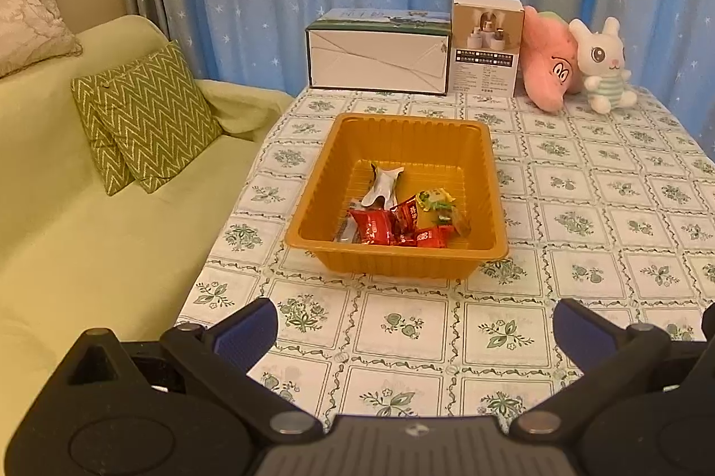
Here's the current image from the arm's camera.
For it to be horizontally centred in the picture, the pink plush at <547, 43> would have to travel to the left.
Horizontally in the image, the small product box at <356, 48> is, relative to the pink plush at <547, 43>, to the left.
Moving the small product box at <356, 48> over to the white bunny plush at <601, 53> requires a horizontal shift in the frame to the right.
